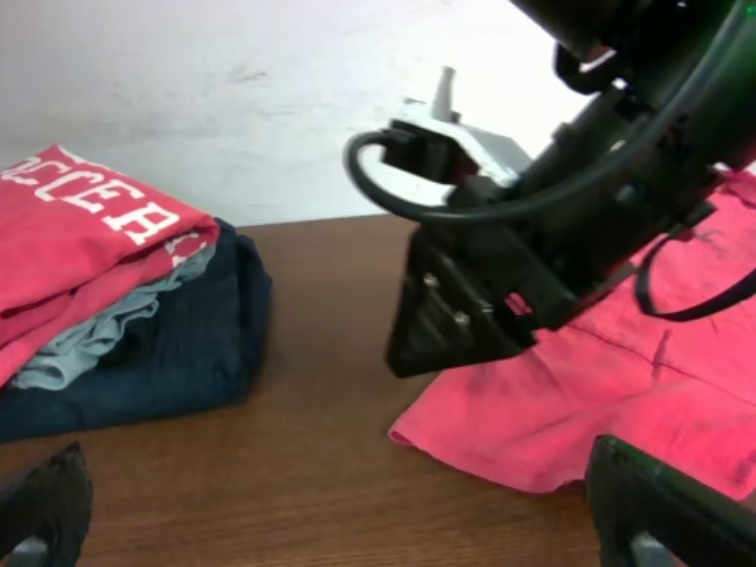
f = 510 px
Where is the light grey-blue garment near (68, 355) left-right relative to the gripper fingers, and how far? Probably 6.7 inches left.
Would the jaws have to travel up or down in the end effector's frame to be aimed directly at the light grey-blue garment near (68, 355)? It's down.
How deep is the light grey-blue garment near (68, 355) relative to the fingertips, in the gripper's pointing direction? 7.7 inches along the approach axis.
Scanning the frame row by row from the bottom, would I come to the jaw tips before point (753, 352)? Yes.
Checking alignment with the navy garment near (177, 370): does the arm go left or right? Should be left.
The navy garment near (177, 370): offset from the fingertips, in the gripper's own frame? It's 4.2 inches left, 5.0 inches down and 8.1 inches forward.
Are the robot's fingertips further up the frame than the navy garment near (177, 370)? No.
